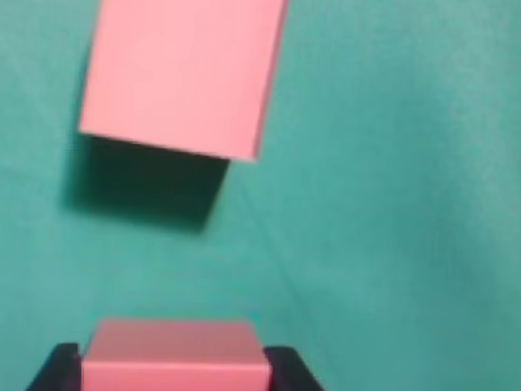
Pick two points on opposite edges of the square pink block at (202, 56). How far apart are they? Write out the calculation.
Physical span ~ 2.9 cm
Edge pixels: (96, 37), (273, 70)
Apparent span = sqrt((273 - 96)**2 + (70 - 37)**2) = 180 px
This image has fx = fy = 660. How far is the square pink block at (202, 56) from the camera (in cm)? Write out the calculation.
Depth = focal length * physical span / apparent span = 660 * 2.9 / 180 = 10.6 cm
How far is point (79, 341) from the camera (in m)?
0.143
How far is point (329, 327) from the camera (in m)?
0.145
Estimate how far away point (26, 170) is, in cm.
13.8
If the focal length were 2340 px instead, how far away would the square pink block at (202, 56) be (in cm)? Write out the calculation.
Depth = focal length * physical span / apparent span = 2340 * 2.9 / 180 = 37.7 cm
